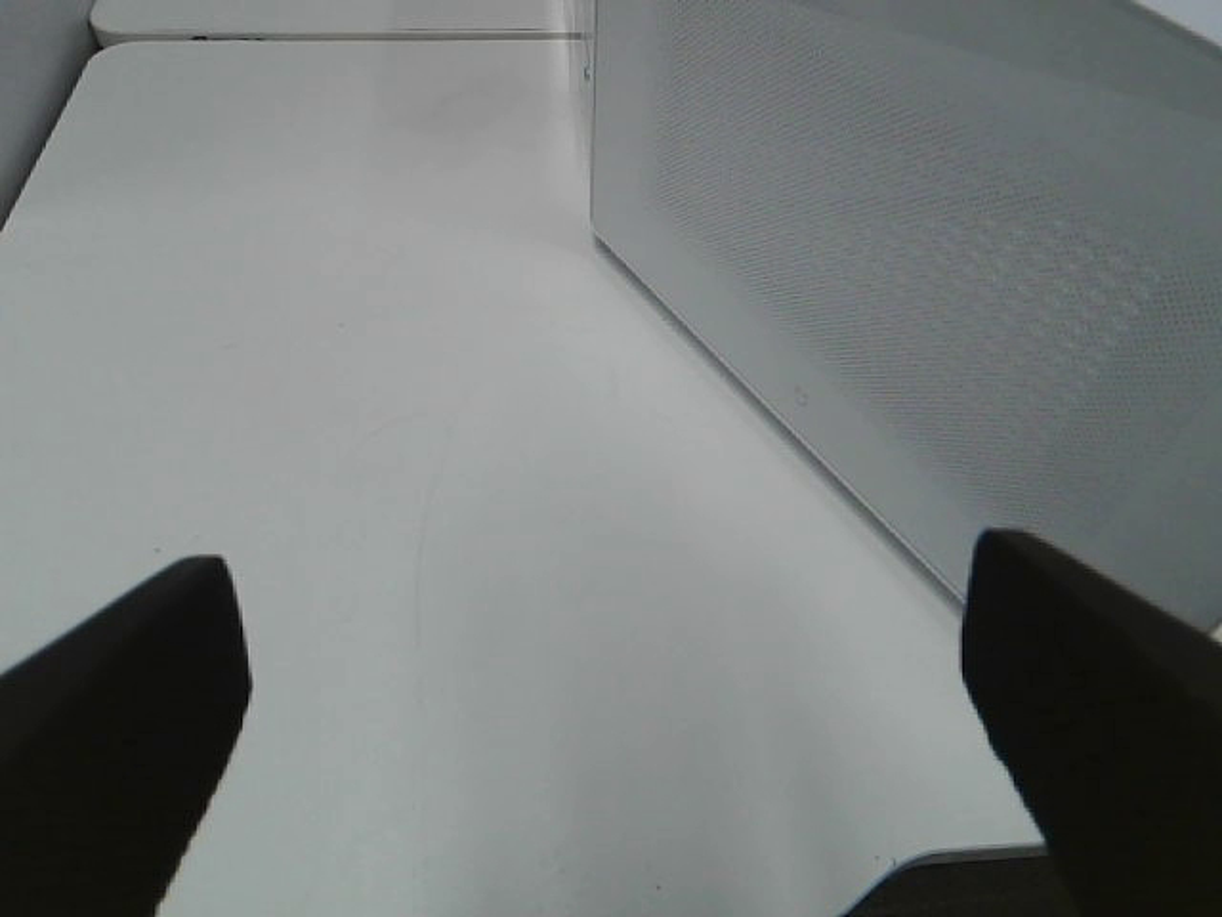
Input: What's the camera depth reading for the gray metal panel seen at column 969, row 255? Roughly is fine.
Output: about 32 centimetres
